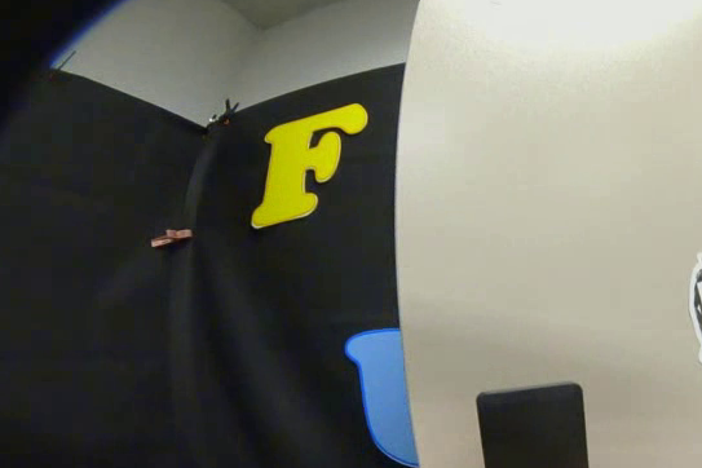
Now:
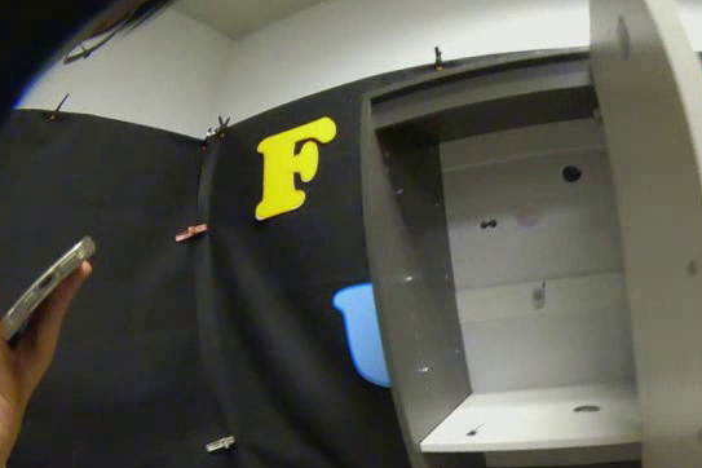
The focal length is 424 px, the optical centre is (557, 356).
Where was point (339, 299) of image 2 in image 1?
[354, 345]
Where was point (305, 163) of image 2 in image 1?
[323, 159]
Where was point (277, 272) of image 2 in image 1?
[274, 299]
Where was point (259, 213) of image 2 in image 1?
[256, 220]
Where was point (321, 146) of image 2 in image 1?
[345, 138]
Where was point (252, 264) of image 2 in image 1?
[244, 285]
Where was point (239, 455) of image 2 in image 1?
out of view
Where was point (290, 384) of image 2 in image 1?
[283, 448]
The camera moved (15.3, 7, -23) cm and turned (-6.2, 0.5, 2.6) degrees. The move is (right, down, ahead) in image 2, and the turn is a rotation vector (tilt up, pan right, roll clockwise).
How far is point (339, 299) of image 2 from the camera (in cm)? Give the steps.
Match in image 1: (354, 345)
Lens distortion: too large to triangulate
Estimated depth ≈ 90.8 cm
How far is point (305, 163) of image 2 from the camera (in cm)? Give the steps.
Match in image 1: (323, 159)
Lens distortion: too large to triangulate
Estimated depth ≈ 85.3 cm
